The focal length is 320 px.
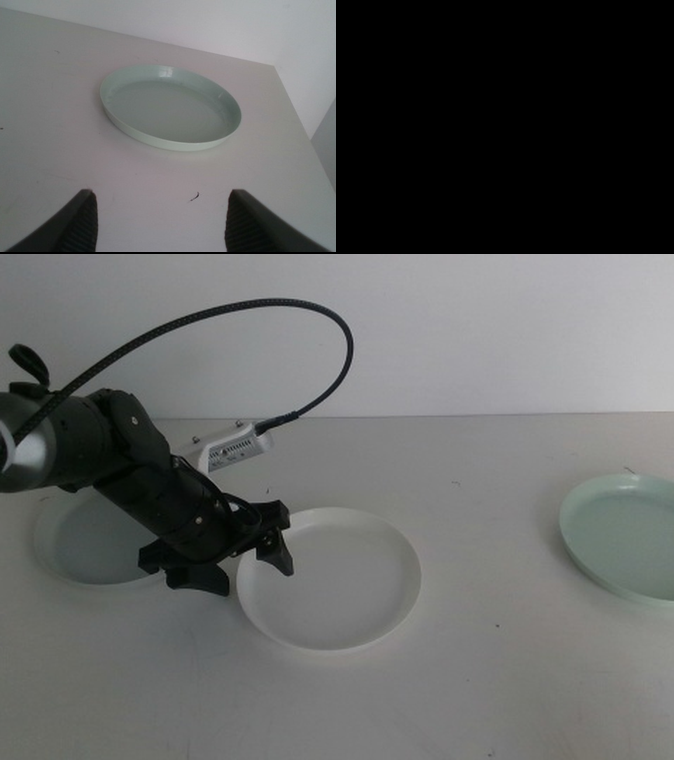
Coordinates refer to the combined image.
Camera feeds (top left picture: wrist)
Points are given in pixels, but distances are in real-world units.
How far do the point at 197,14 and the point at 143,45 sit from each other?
114mm

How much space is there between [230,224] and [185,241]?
6.22 inches

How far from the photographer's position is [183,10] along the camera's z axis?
586mm

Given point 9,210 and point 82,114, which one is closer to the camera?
point 9,210

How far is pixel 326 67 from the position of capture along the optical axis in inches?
25.06

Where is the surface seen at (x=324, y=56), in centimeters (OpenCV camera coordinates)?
(29.3, -13.0, 62.4)

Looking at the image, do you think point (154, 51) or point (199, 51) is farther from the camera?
point (199, 51)

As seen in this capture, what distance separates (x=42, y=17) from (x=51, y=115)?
33.5 centimetres

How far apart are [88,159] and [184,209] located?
10.7cm

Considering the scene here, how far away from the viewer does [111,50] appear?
0.545 m

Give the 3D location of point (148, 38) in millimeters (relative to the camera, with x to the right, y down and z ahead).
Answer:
(-39, -171, 620)

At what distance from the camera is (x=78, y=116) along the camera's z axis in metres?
0.369

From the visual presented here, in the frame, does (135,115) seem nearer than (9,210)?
No

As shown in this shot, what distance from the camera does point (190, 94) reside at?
469 millimetres

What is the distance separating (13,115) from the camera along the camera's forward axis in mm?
343

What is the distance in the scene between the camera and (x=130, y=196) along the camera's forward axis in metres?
0.286

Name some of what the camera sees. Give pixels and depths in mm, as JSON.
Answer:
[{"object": "mint green bowl", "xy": [168, 105], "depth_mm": 432}]

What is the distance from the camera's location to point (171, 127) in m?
0.389
